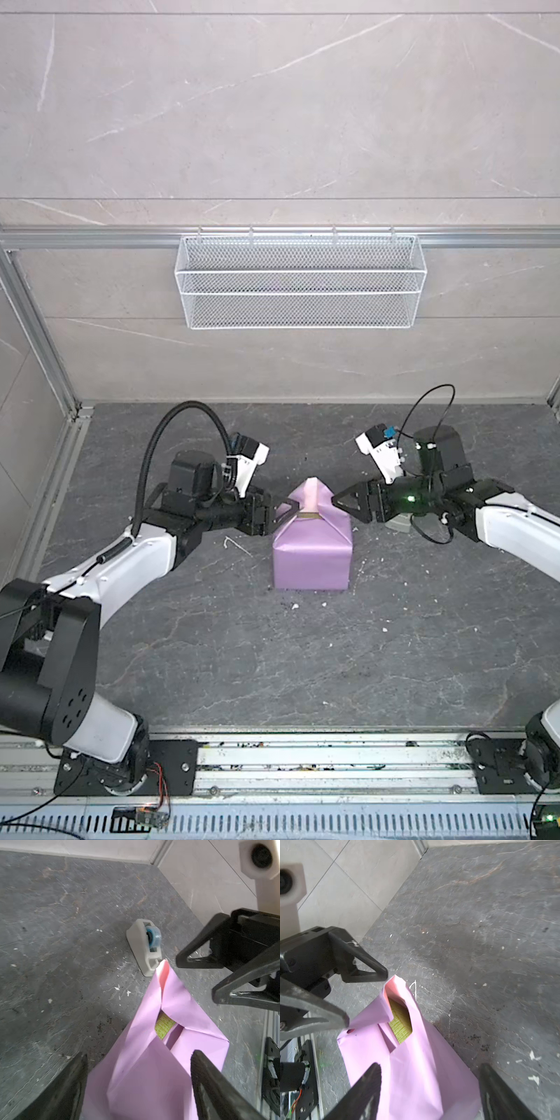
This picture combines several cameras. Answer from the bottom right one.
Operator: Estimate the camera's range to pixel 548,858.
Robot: ~27.6 cm.
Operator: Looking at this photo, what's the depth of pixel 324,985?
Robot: ~20.1 cm.
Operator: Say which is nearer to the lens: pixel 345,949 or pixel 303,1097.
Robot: Pixel 345,949.
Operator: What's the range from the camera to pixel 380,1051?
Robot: ~15.1 cm.
